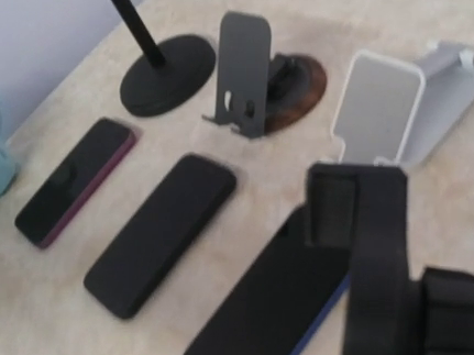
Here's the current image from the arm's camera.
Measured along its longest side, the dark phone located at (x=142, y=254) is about 15 cm.
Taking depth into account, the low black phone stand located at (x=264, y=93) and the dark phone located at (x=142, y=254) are 16 cm apart.
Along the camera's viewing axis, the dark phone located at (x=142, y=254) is 44 cm out.
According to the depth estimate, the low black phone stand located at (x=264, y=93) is 45 cm from the camera.
